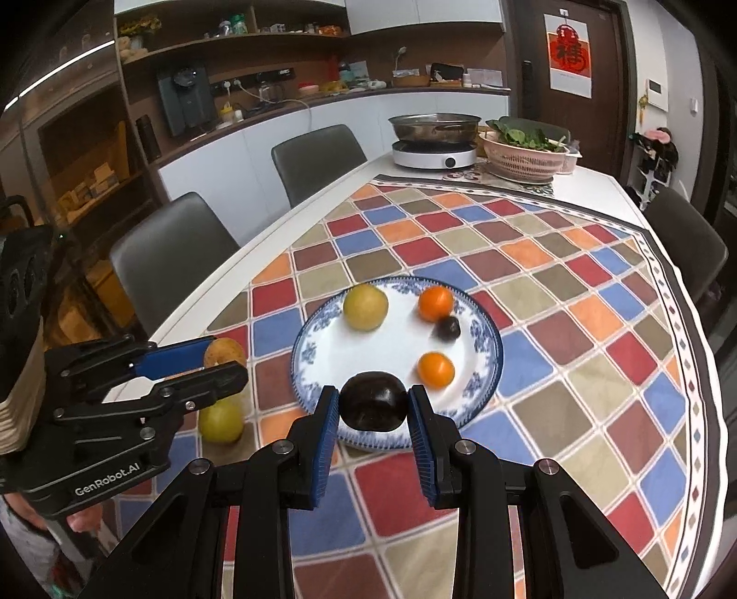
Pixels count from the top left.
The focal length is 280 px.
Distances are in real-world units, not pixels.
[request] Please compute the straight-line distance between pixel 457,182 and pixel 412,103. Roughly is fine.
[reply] 137cm
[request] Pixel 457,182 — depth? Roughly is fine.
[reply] 61cm
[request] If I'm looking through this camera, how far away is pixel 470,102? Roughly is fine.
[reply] 130cm
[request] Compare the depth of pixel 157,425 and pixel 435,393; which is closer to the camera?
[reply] pixel 157,425
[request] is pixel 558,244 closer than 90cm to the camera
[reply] yes
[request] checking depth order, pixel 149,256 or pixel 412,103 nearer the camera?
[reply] pixel 149,256
